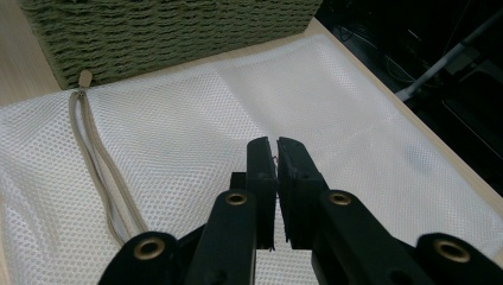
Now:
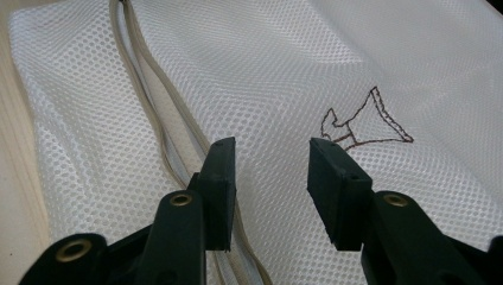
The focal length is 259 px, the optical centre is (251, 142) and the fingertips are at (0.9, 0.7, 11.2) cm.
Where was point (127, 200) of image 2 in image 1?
[78, 260]
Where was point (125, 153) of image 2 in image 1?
[77, 222]
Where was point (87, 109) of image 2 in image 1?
[47, 189]
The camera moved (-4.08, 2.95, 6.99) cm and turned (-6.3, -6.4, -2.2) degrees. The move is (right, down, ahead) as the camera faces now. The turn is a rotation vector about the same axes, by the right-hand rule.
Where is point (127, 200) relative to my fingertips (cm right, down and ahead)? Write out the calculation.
In image 1: (78, 260)
Lens distortion: small
With the camera's turn undone = (78, 260) rotated by (6.3, 6.4, 2.2) degrees = (119, 216)
Parallax in y = 216 - 200 = 16 px
Pixels from centre = 216 - 142 = 74 px
Depth = (focal length · move down - pixels from centre · move ahead) / parallax = (259 · 2.95 - 74 · 6.99) / 16 = (764.05 - 517.26) / 16 = 246.79 / 16 = 15.4 cm
Right of the camera = (x - centre x) · depth / focal length = (127 - 251) · 15.4 / 259 = -7.4 cm
Down from the camera = (y - centre y) · depth / focal length = (200 - 142) · 15.4 / 259 = 3.4 cm
From the fingertips = (right, down, depth) - fingertips = (-7.4, 3.4, 15.4) - (0.9, 0.7, 11.2) = (-8.3, 2.7, 4.2) cm
Between the fingers? no
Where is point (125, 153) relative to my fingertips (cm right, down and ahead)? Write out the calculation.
In image 1: (77, 222)
Lens distortion: small
With the camera's turn undone = (77, 222) rotated by (6.3, 6.4, 2.2) degrees = (118, 182)
Parallax in y = 182 - 153 = 29 px
Pixels from centre = 182 - 142 = 40 px
Depth = (focal length · move down - pixels from centre · move ahead) / parallax = (259 · 2.95 - 40 · 6.99) / 29 = (764.05 - 279.6) / 29 = 484.45 / 29 = 16.7 cm
Right of the camera = (x - centre x) · depth / focal length = (125 - 251) · 16.7 / 259 = -8.1 cm
Down from the camera = (y - centre y) · depth / focal length = (153 - 142) · 16.7 / 259 = 0.7 cm
From the fingertips = (right, down, depth) - fingertips = (-8.1, 0.7, 16.7) - (0.9, 0.7, 11.2) = (-9.0, 0.0, 5.5) cm
Between the fingers? no
